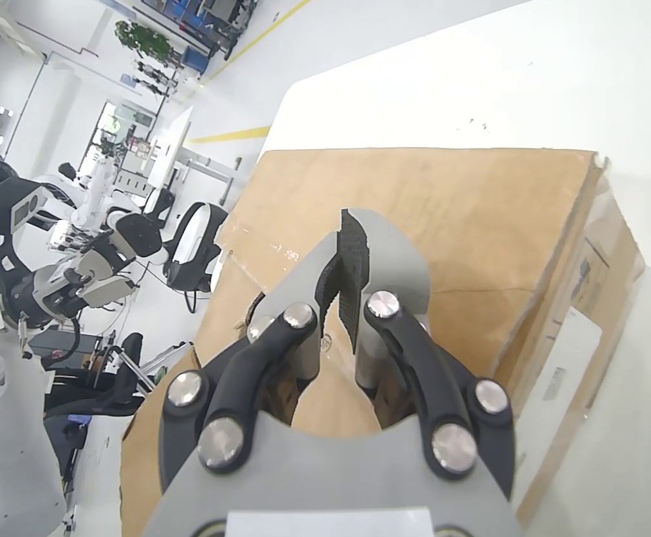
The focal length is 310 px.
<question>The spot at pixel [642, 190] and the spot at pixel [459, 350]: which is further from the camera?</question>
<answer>the spot at pixel [642, 190]</answer>
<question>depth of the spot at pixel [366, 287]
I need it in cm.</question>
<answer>9.5cm</answer>
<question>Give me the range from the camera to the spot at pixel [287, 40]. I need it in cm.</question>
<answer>263.5cm</answer>
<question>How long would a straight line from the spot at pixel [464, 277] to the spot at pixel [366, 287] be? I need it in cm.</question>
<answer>4.5cm</answer>
